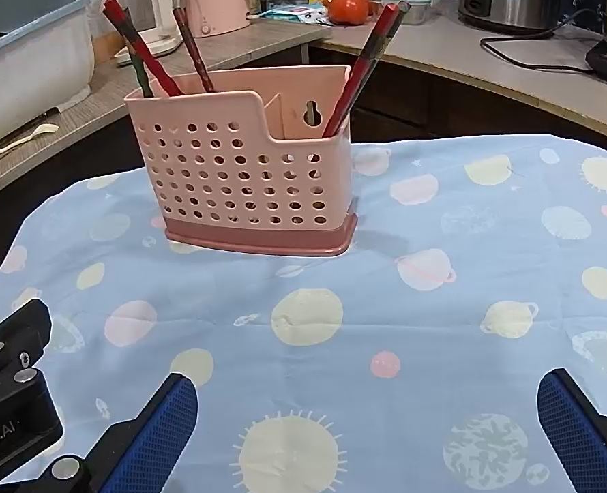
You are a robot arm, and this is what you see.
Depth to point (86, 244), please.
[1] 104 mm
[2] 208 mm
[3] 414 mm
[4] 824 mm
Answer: 3
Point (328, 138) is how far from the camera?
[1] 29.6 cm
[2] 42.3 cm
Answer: 1
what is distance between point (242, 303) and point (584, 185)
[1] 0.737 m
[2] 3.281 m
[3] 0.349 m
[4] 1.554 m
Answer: 3
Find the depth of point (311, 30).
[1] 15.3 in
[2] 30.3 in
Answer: 2
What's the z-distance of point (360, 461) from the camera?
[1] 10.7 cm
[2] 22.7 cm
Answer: 2
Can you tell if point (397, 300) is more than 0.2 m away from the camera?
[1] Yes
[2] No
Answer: 1
